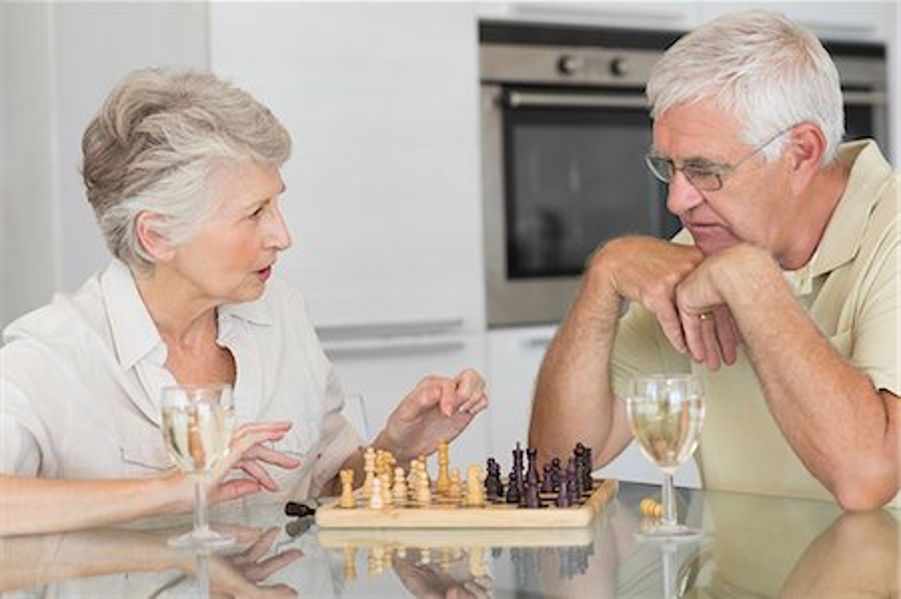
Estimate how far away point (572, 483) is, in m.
2.136
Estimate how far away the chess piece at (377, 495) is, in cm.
213.1
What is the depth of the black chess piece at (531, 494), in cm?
210.0
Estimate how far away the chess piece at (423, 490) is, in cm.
215.7
